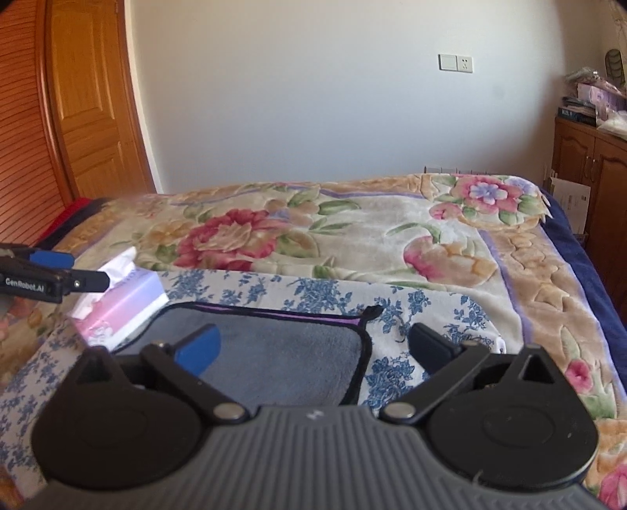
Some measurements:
Input: Quick one: depth of the blue-and-white flowered cloth seen at (313,290) in cm? Tell me briefly.
Output: Close to 40.3 cm.
Input: Give me the depth of point (293,303). I need it in cm. Tell me briefly.
Output: Point (293,303) sits about 39.3 cm away.
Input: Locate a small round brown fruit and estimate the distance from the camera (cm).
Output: The camera can't see the small round brown fruit from here.
Input: Locate a grey towel with one point.
Output: (282,357)
